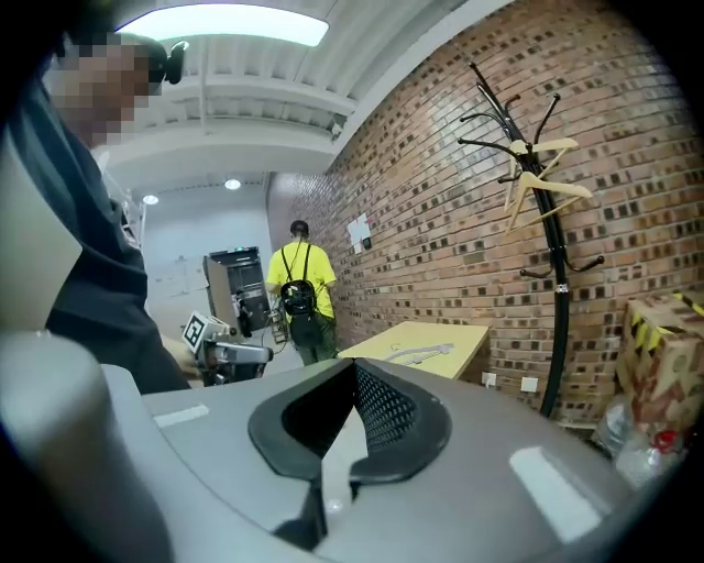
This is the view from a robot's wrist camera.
**Which is the far one, point (353, 189) or point (477, 250)?**
point (353, 189)

**Which is the far one, point (334, 210) or point (212, 199)?**
point (212, 199)

**Which is the far one, point (438, 313) or point (209, 306)?**
point (209, 306)

**how far apart point (212, 199) and point (353, 189)
In feet, please.**
22.5

**What's the distance to point (389, 143) from the camera position? In feet, please.**
3.3

**Kindly provide the distance between point (389, 143) and point (334, 210). In feet, please.**
3.2

